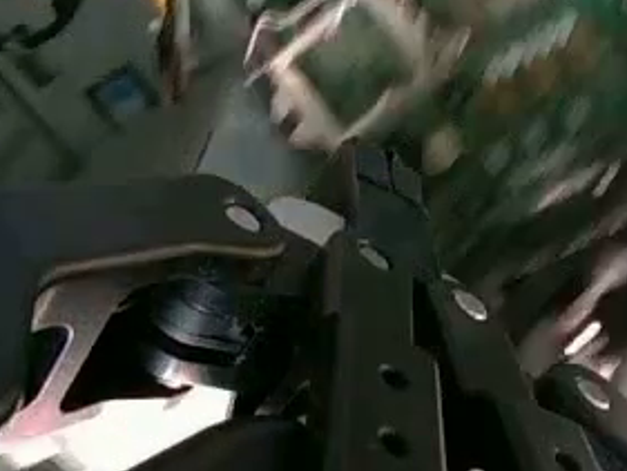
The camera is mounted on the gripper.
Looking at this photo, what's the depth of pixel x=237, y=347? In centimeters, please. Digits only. 11.4
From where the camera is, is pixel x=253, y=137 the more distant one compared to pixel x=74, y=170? No.
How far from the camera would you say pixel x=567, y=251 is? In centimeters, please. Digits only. 35.5
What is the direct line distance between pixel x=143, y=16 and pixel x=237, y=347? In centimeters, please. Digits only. 27.6
